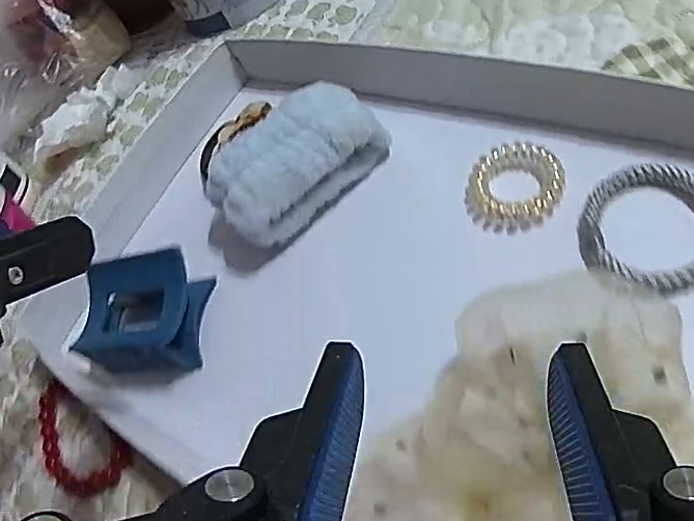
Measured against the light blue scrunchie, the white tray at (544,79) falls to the right in the image.
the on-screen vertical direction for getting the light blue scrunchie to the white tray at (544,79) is up
